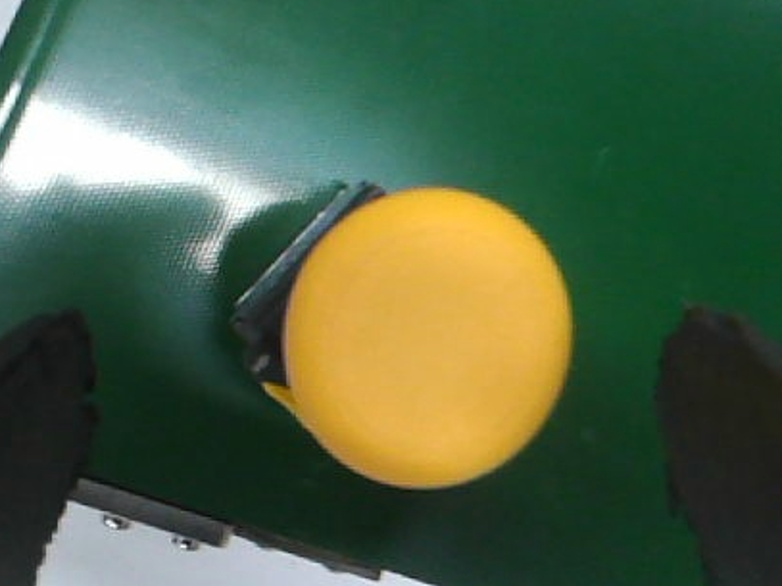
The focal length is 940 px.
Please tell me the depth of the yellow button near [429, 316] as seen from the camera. 13.2cm
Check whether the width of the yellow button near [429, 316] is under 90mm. Yes
